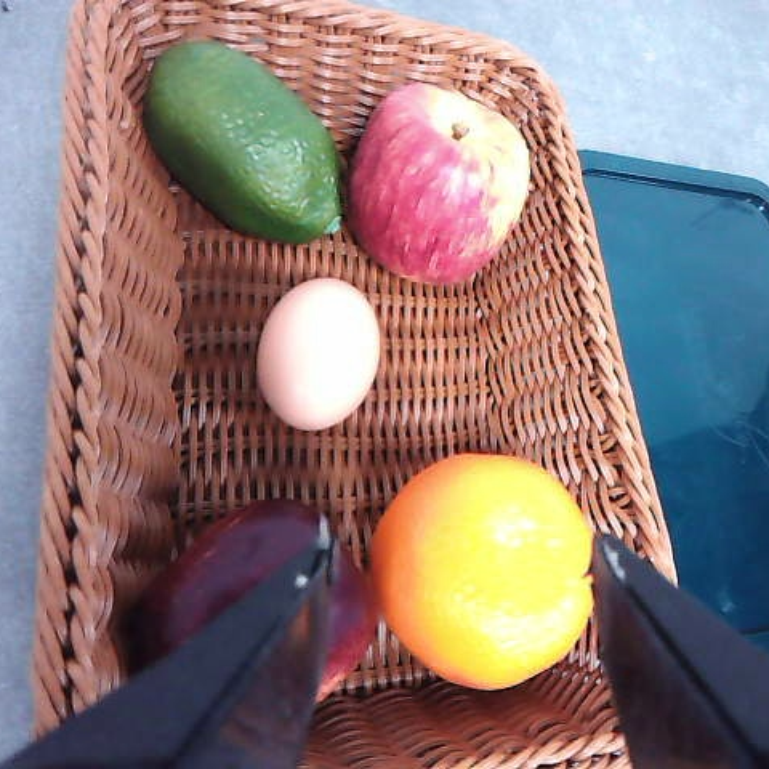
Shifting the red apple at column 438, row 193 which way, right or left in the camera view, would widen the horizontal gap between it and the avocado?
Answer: right
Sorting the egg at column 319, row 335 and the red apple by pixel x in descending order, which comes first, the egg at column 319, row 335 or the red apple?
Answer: the red apple
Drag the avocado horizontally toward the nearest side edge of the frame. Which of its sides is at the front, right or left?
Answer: left
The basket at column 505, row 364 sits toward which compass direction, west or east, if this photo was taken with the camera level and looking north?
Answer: east
